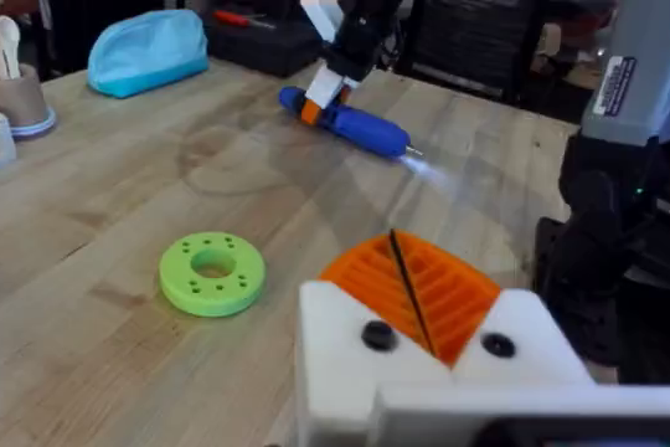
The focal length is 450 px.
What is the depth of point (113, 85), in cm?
64.8
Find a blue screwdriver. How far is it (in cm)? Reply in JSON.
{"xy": [365, 129], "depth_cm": 61.7}
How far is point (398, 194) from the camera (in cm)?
54.9
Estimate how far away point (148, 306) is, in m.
0.36
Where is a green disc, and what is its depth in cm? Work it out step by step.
Pixel: (211, 262)
Edges: (160, 274), (264, 274)
Size in the image = 264 - 160 = 104 px
Actual size ≈ 8.6 cm
Distance from the camera = focal length · actual size / size in the image = 450 · 8.6 / 104 = 37.2 cm
